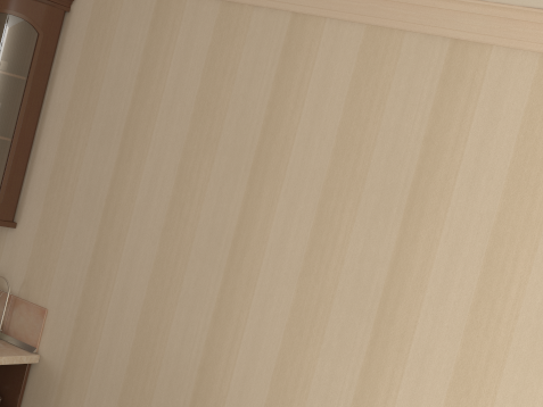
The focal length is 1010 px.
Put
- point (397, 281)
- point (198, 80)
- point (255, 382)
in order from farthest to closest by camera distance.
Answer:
1. point (198, 80)
2. point (255, 382)
3. point (397, 281)

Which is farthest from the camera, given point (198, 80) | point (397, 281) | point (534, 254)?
point (198, 80)

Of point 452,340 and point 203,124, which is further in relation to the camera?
point 203,124

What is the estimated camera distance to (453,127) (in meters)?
3.29

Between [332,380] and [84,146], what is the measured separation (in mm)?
1438

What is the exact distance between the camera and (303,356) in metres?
3.48

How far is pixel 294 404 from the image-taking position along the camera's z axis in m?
3.48

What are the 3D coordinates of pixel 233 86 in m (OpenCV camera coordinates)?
(-0.14, -0.43, 3.74)

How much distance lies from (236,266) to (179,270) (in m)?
0.25

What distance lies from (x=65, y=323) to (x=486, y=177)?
181 cm

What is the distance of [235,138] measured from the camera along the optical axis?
3717 millimetres

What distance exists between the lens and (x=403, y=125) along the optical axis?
3.38 metres

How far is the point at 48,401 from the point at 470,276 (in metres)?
1.84

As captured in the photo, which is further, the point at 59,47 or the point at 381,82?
the point at 59,47

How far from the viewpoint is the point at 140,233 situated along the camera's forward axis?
3896mm

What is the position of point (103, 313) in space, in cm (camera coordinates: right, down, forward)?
(-66, 43, 395)

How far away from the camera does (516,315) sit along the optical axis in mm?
3123

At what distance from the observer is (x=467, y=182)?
10.7 ft

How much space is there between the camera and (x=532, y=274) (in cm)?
311

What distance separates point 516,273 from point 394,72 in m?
0.80

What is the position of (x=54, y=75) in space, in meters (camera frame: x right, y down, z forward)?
(-0.91, -0.53, 4.21)

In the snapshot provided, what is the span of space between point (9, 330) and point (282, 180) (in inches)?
55.6

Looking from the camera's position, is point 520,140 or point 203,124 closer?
point 520,140
